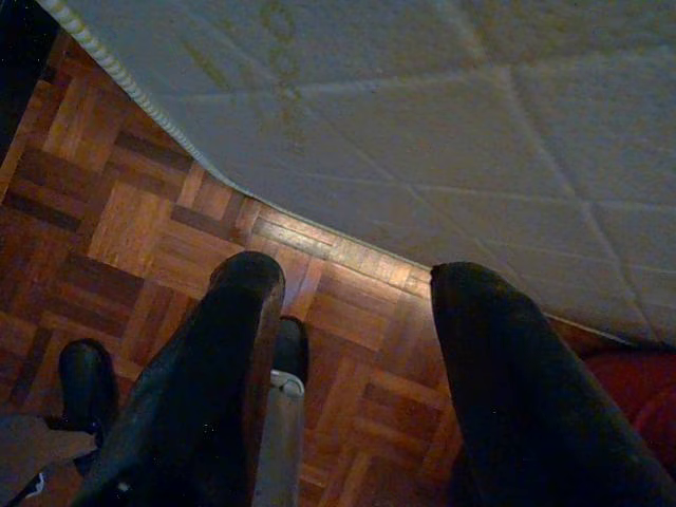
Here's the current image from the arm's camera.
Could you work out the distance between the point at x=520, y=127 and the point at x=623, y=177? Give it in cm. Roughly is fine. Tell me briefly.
Around 5 centimeters.
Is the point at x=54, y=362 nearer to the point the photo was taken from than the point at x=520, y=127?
No
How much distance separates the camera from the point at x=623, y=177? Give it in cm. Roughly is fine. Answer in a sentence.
It's roughly 17 centimeters from the lens.
